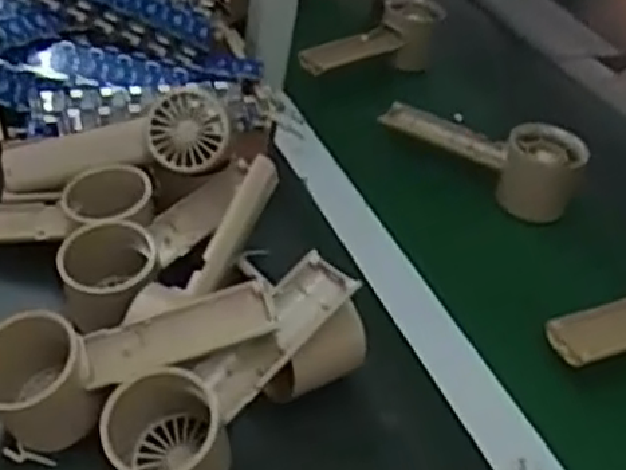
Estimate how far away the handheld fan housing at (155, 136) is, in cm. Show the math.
Endpoints: (1, 153), (232, 127)
Real size ≈ 15.5 cm
Size in the image = √((232 - 1)² + (153 - 127)²) = 232 px
Focal length ≈ 920 px
Depth = focal length × real size / size in the image = 920 × 15.5 / 232 = 61.5 cm
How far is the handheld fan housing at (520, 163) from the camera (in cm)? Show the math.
Endpoints: (392, 104), (561, 216)
Real size ≈ 16.0 cm
Size in the image = √((561 - 392)² + (216 - 104)²) = 203 px
Depth = focal length × real size / size in the image = 920 × 16.0 / 203 = 72.5 cm
